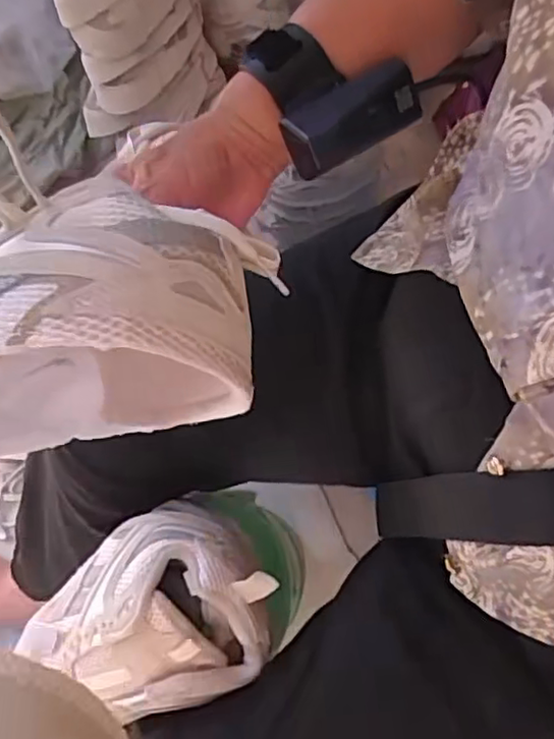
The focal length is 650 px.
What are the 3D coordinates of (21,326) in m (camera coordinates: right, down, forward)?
(-0.080, -0.014, 0.204)

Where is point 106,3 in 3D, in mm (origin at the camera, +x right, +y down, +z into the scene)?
(-213, -456, 774)

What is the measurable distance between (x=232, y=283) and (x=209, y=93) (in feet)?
2.47

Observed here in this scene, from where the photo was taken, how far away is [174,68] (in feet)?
2.77

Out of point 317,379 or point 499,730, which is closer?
point 499,730

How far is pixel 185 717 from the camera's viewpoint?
46.4cm

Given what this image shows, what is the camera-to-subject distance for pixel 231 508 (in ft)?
1.97

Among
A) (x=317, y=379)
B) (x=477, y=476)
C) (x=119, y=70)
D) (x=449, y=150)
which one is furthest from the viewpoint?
(x=119, y=70)

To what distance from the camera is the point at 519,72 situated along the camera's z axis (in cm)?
23.2

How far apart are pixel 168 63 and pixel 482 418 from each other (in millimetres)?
721

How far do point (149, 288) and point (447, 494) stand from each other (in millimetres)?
196

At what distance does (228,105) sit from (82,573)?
36.0cm

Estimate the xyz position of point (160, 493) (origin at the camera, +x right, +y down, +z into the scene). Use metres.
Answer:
(-0.090, 0.094, 0.513)

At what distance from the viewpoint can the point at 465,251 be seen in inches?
11.06

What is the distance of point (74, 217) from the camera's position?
0.24 meters

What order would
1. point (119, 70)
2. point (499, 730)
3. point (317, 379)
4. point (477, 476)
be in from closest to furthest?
point (477, 476) < point (499, 730) < point (317, 379) < point (119, 70)

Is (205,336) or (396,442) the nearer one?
(205,336)

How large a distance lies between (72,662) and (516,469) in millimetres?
344

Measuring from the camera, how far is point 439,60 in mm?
349

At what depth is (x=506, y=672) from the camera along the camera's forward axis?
1.202 feet

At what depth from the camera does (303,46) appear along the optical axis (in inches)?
12.66

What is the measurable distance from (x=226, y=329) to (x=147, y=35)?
2.287 feet

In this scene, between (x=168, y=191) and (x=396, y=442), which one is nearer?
(x=168, y=191)
